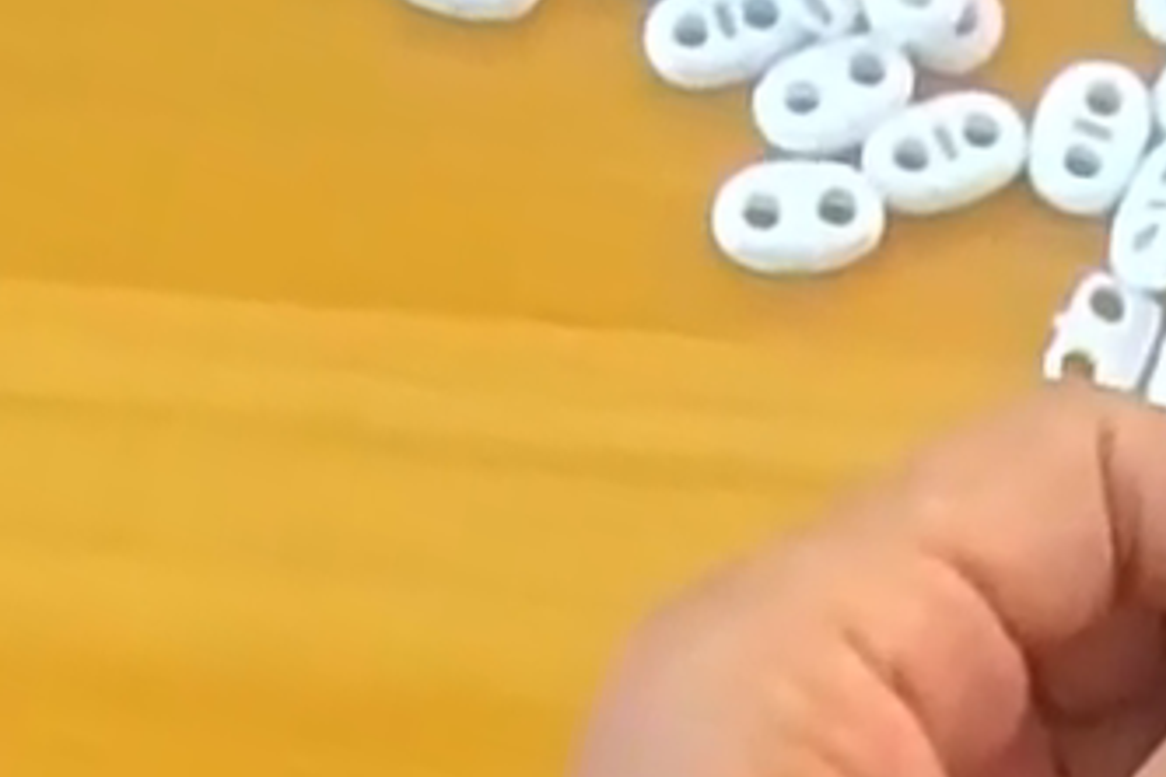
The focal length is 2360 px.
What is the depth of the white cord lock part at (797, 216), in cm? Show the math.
Edge pixels: (709, 218), (886, 216)
Actual size ≈ 2.4 cm
Size in pixels = √((886 - 709)² + (218 - 216)²) = 177 px
Distance = focal length × actual size / size in pixels = 2360 × 2.4 / 177 = 32.0 cm
